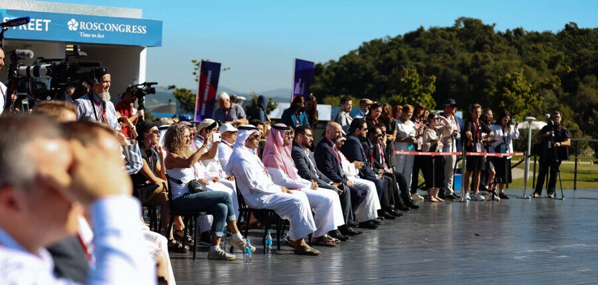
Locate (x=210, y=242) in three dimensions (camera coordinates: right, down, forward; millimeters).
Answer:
(-953, 1078, 8078)

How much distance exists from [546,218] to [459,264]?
519 centimetres

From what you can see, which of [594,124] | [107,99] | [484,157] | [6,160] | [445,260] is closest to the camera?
[6,160]

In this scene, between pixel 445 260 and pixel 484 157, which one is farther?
pixel 484 157

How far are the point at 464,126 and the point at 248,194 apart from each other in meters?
7.46

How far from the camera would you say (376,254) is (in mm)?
7699

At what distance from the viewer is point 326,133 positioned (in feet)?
31.5

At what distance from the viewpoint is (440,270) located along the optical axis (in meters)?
6.82

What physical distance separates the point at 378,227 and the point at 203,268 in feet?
13.5

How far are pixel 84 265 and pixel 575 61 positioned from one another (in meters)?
72.0

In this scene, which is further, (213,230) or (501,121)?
(501,121)

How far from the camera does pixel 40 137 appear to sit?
1.09 meters

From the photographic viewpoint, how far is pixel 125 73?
71.5 ft

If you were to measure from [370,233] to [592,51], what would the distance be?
66.4 meters

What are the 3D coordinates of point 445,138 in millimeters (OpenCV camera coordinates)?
(2651, -72, 13602)

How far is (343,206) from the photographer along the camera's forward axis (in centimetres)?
913

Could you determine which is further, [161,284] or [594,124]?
[594,124]

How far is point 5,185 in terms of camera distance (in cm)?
110

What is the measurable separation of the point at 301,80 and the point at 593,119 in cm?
4469

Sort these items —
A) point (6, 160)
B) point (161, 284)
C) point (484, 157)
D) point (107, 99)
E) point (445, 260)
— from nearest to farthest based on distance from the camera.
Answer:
1. point (6, 160)
2. point (161, 284)
3. point (107, 99)
4. point (445, 260)
5. point (484, 157)

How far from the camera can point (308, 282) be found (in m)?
6.07

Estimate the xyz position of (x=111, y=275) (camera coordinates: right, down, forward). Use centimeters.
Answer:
(-27, 19, 110)

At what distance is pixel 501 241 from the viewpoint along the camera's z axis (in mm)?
8938
